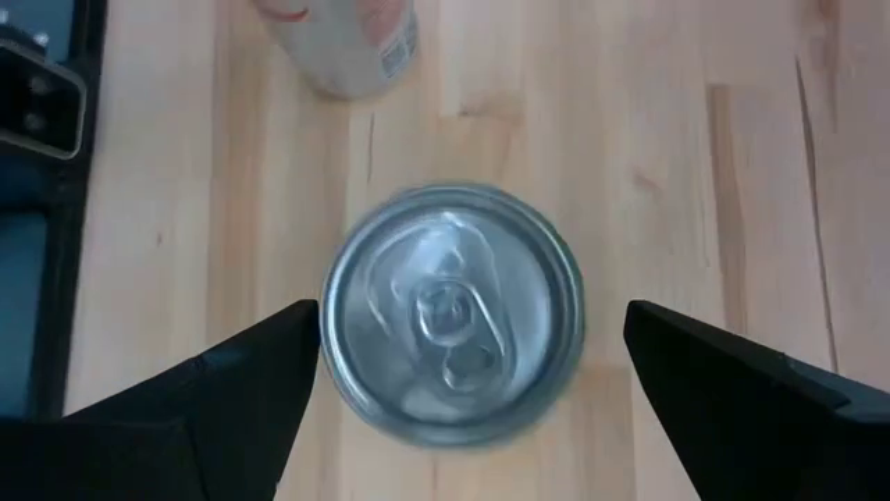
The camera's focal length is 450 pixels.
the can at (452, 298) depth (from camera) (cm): 10
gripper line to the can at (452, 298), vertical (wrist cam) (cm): 1 up
